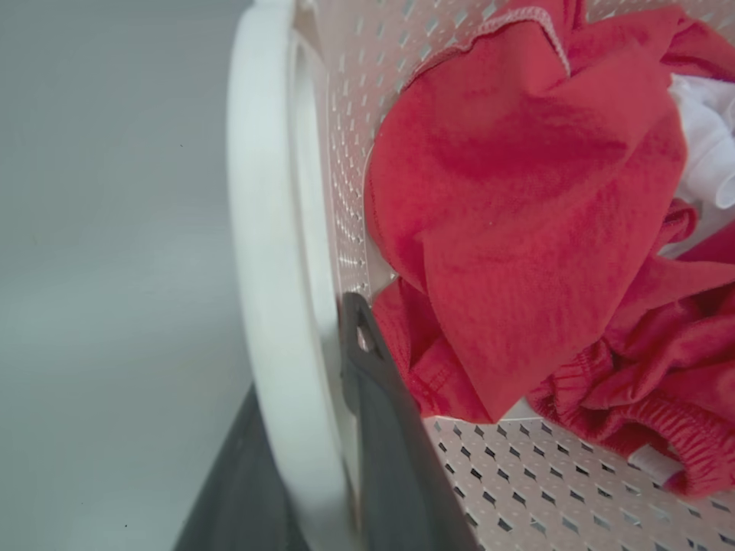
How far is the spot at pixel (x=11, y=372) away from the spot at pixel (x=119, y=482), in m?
0.081 m
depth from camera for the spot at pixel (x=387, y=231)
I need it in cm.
15.4 cm
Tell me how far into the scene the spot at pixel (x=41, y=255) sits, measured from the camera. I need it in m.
0.169 m
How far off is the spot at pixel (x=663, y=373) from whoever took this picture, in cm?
15.9 cm
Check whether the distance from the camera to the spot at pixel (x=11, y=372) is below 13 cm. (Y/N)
N
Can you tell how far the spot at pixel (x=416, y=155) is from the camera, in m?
0.154 m
